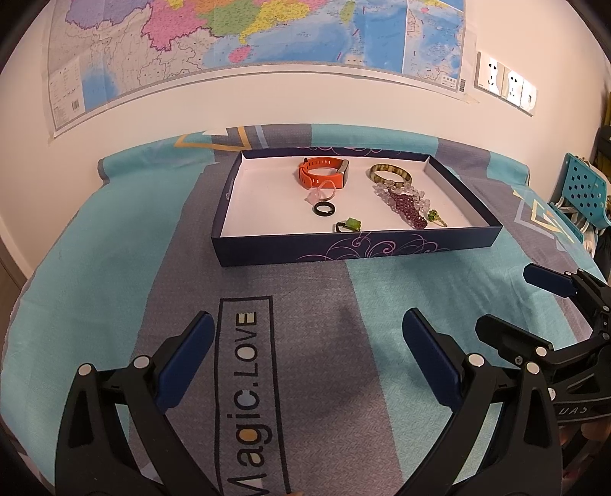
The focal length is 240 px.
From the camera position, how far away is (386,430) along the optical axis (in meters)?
0.099

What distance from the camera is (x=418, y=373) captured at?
0.125m

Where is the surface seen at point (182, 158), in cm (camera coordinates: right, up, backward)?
(-22.0, 15.4, -35.1)

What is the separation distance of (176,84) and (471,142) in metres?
0.601

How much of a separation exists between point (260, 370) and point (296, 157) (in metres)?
0.271

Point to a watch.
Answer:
[323, 173]

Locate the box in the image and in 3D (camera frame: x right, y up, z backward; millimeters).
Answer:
(354, 253), at (39, -6, -193)

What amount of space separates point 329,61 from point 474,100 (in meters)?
0.318

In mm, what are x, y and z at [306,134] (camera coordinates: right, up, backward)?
(-2, 184, -358)

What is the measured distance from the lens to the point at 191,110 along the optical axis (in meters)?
0.321

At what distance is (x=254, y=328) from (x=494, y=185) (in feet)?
1.550

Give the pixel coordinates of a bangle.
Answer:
[389,174]

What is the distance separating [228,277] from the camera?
0.591 ft

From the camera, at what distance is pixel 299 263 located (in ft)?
0.636

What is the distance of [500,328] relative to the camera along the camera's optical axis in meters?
0.091

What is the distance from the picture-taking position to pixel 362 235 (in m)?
0.179

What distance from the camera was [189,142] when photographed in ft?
1.108

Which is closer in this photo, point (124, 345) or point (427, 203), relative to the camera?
point (124, 345)

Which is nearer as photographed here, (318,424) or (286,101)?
(318,424)

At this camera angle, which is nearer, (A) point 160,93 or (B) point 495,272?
(B) point 495,272
